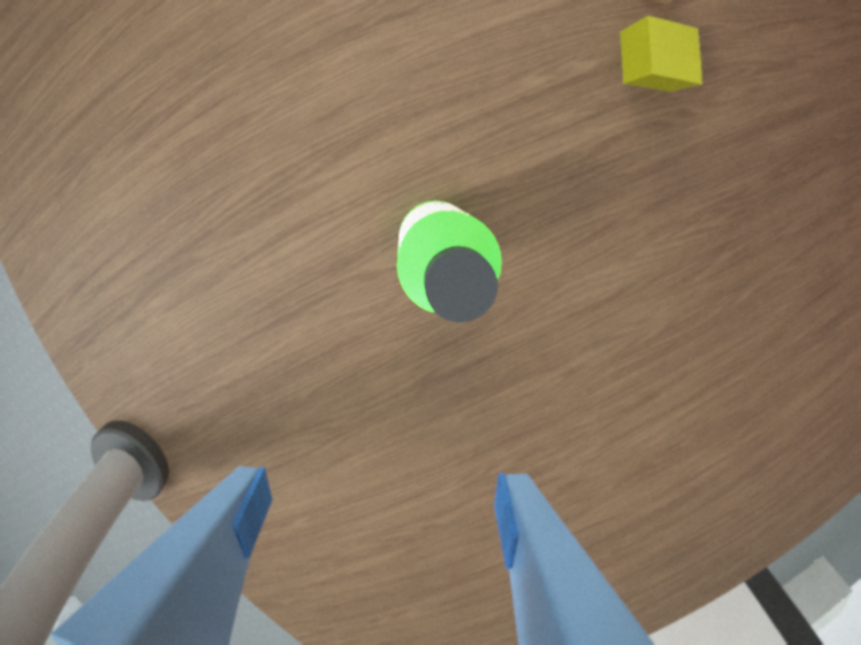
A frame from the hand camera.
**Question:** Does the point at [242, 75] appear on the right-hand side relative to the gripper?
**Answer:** No.

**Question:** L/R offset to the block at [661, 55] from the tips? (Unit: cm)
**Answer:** Right: 17.6 cm.

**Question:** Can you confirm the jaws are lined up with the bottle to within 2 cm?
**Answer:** No.

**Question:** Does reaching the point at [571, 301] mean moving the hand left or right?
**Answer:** Right.

